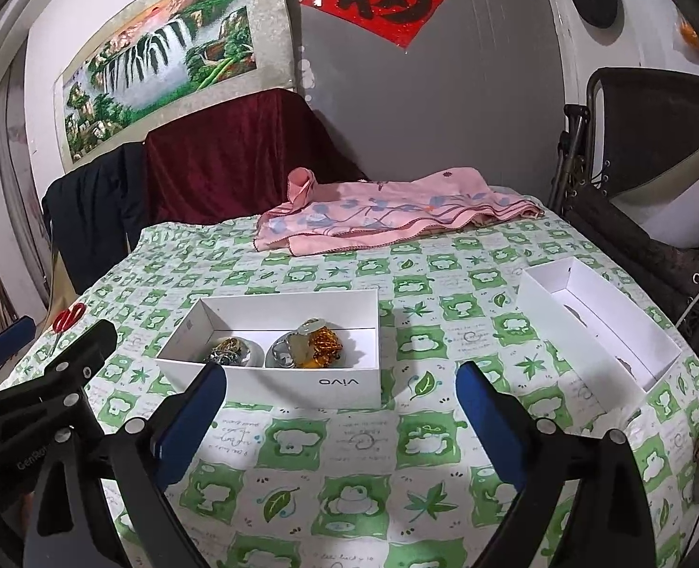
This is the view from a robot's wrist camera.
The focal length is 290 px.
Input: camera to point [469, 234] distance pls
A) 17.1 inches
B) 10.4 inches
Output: A
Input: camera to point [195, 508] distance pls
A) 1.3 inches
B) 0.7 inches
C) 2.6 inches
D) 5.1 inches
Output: D
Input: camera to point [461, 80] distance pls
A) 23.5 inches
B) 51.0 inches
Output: A
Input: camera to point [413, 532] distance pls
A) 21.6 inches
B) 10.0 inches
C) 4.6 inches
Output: C
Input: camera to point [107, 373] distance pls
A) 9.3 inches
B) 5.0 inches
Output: A
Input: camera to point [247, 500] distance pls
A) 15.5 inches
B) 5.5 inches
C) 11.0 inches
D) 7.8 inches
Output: B
